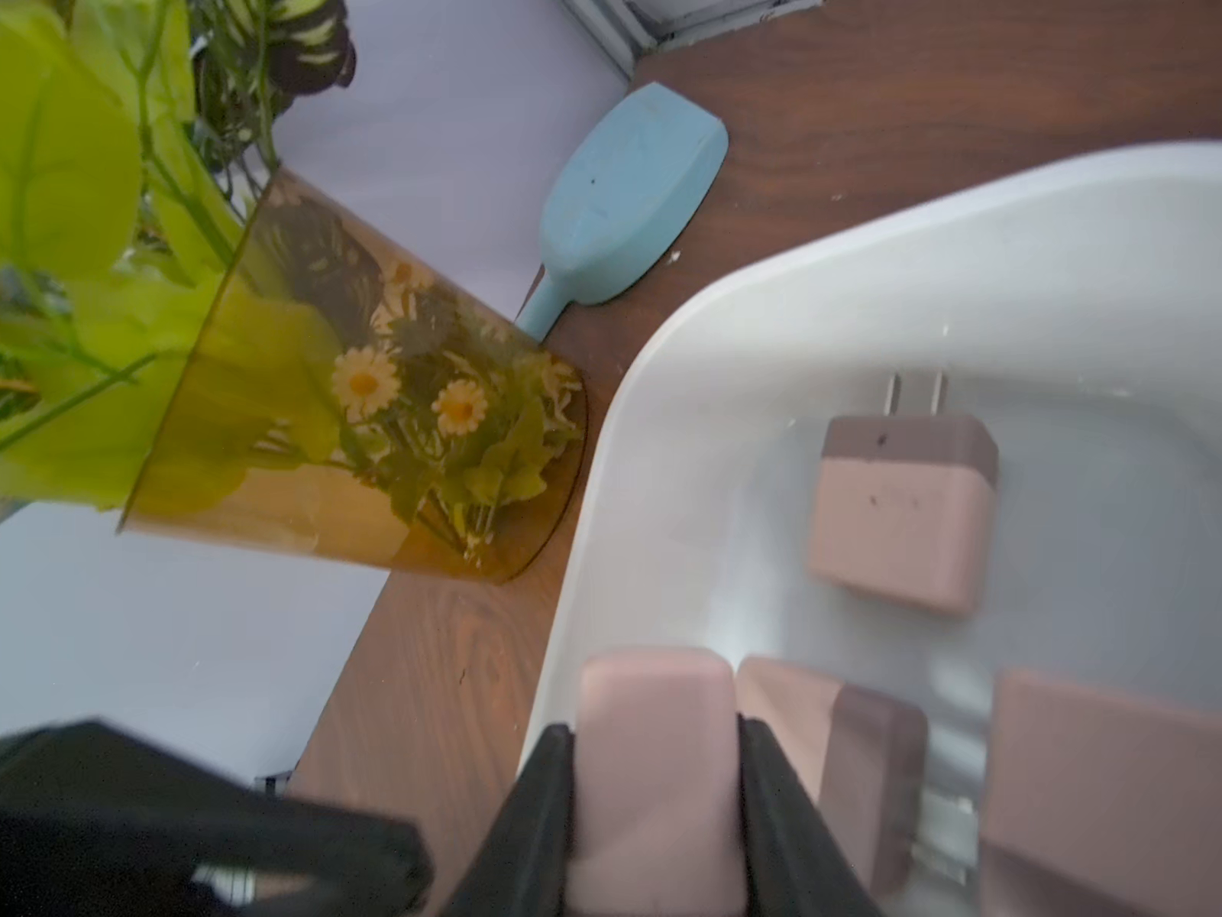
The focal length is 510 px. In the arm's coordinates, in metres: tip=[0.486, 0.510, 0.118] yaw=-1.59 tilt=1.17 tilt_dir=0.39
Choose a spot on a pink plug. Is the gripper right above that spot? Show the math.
Pink plug: at (654, 834)
Going straight down, the gripper lands at: (637, 754)
Gap right in the picture ≈ 0.010 m
Gap up in the picture ≈ -0.011 m
Picture right, in the arm's axes = (cos(yaw), sin(yaw)) = (cos(-1.59), sin(-1.59)) = (-0.019, -1.000)
Picture up, in the arm's axes = (-sin(yaw), cos(yaw)) = (1.000, -0.019)
Move = gap right × picture right + gap up × picture up = 0.010 × (-0.019, -1.000) + (-0.011) × (1.000, -0.019) = (-0.011, -0.010) m
Goal = tip + move = (0.486, 0.510) + (-0.011, -0.010) = (0.475, 0.500) m
Distance to move = √((-0.011)² + (-0.010)²) = 0.015 m
Lined up (within 0.02 m)? 0.015 < 0.02, so yes
